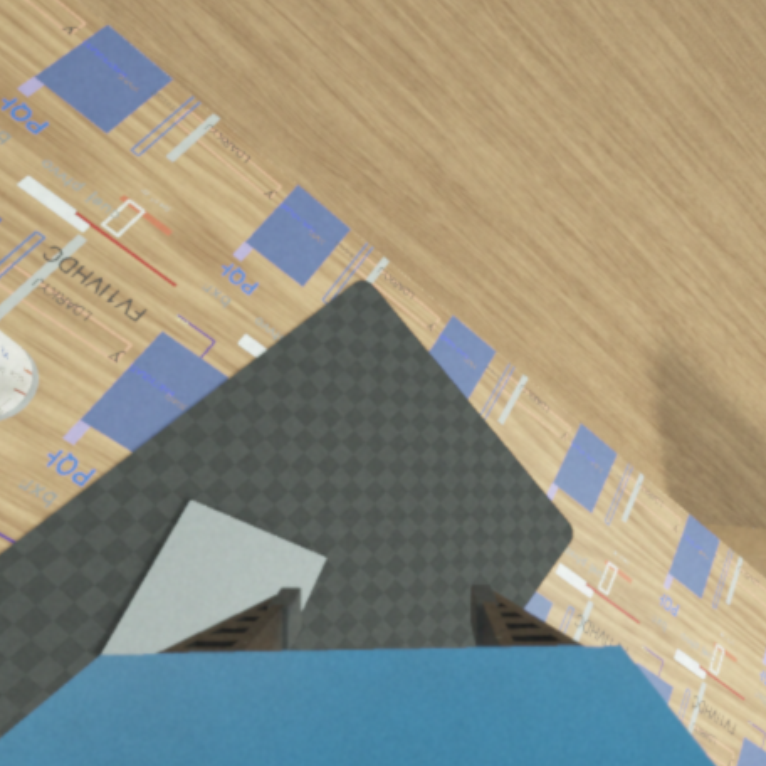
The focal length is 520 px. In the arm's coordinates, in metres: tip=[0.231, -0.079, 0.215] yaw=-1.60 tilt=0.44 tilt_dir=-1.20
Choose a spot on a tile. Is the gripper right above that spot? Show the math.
Tile: at (209, 580)
Where the gripper would land: (274, 532)
Gap right in the image ≈ -0.041 m
Gap up in the image ≈ -0.027 m
Image right, in the arm's axes = (cos(yaw), sin(yaw)) = (cos(-1.60), sin(-1.60)) = (-0.029, -1.000)
Image up, in the arm's axes = (-sin(yaw), cos(yaw)) = (1.000, -0.029)
Move = gap right * image right + gap up * image up = -0.041 * (-0.029, -1.000) + (-0.027) * (1.000, -0.029) = (-0.026, 0.042) m
Target = tip + move = (0.231, -0.079) + (-0.026, 0.042) = (0.205, -0.037) m
Distance to move = sqrt((-0.026)^2 + 0.042^2) = 0.049 m
Lined up (within 0.02 m)? 0.049 >= 0.02, so no
